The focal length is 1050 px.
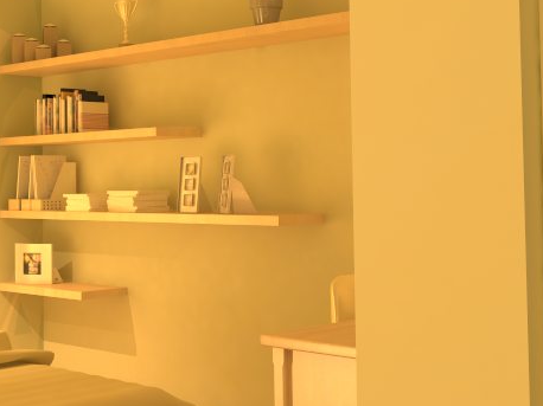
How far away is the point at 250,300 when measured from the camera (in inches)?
192

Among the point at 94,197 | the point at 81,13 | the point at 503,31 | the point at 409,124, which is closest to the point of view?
the point at 503,31

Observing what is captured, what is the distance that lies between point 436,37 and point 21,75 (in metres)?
4.40

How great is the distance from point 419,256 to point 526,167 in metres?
0.25

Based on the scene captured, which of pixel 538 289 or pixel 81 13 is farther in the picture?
pixel 81 13

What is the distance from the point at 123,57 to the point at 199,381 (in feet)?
5.31

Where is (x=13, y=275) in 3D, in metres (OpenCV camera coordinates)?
(-1.44, 0.40, 5.83)

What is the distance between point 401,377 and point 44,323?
4.40m

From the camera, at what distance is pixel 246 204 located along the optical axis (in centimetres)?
472

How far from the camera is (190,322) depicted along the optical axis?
5.15 meters

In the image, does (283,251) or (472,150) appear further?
(283,251)

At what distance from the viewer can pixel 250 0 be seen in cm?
449

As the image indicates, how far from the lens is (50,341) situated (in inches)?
234

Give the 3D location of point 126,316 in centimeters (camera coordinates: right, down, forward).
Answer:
(-76, 59, 548)

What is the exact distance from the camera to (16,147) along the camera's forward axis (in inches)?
229

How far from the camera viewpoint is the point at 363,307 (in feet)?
6.29

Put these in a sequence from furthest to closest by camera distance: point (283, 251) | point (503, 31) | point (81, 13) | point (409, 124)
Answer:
1. point (81, 13)
2. point (283, 251)
3. point (409, 124)
4. point (503, 31)

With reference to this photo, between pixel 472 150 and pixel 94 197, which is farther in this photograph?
pixel 94 197

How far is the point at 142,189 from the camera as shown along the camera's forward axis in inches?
211

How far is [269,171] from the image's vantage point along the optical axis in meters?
4.77

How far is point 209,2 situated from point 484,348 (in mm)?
3527

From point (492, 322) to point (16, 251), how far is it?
4.36 metres

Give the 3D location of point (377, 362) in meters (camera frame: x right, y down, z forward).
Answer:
(0.19, 0.28, 1.90)
